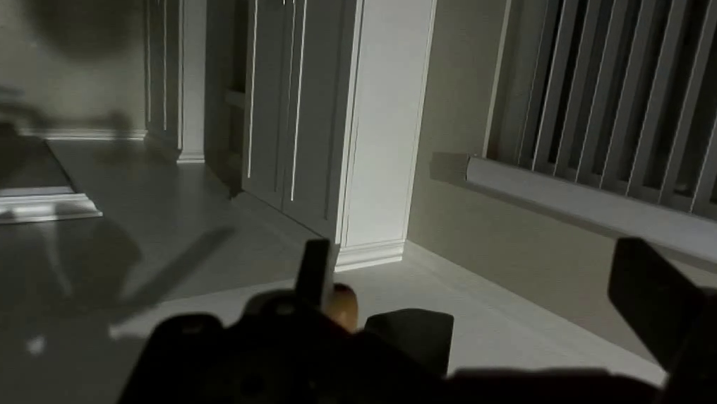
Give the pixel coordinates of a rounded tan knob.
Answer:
[344,307]

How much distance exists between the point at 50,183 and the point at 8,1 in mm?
1784

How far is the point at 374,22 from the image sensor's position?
175.8cm

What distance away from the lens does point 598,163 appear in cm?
144.7

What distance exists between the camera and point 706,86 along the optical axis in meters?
1.211

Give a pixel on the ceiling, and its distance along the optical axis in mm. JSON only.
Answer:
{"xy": [495, 340], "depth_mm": 1459}

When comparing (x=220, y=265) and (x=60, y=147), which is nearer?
(x=220, y=265)

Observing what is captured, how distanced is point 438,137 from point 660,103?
763 mm

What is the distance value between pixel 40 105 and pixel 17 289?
2.429 metres

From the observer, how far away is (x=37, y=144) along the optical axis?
299.2 centimetres

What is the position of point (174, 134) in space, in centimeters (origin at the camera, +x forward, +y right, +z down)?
(330.3, -114.9, -42.2)

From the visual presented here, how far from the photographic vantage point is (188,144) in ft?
10.726

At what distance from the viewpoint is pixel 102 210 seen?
218.5 cm

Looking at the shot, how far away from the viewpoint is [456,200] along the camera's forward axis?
1830 millimetres

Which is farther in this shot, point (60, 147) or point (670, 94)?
point (60, 147)

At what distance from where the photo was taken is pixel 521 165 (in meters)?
1.634

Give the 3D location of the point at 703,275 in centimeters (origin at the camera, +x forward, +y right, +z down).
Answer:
(121.5, 83.3, 17.6)

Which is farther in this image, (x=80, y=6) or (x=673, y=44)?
(x=80, y=6)

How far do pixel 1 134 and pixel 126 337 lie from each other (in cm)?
278.5
